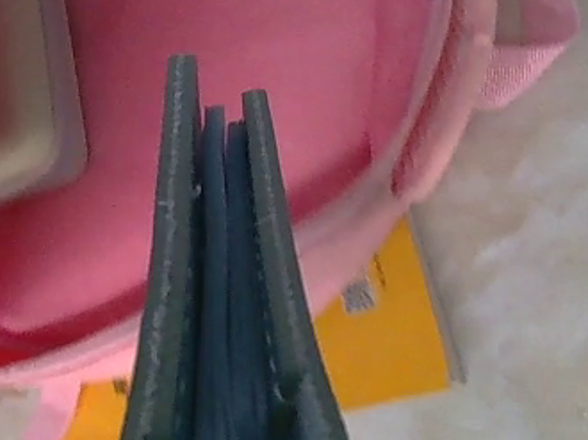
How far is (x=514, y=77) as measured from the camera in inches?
11.39

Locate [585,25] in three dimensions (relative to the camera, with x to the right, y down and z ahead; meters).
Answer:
(0.117, -0.079, 0.294)

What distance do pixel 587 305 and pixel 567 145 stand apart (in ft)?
0.210

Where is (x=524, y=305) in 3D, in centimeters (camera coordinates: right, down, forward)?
(9.2, 3.4, 29.3)

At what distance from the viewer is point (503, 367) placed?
0.963 ft

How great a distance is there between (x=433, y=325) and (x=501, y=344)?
0.098 ft

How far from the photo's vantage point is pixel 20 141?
241mm

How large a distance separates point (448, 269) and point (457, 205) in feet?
0.091

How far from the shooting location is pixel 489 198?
302mm

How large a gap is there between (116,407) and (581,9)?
0.277 meters

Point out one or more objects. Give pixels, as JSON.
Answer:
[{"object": "rounded beige case", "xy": [2, 43]}, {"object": "slim blue-grey wallet", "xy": [221, 312]}]

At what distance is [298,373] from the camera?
0.065 m

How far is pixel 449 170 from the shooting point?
31.0 centimetres

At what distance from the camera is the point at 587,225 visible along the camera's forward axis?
0.940 feet

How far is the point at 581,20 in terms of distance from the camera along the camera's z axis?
0.294m
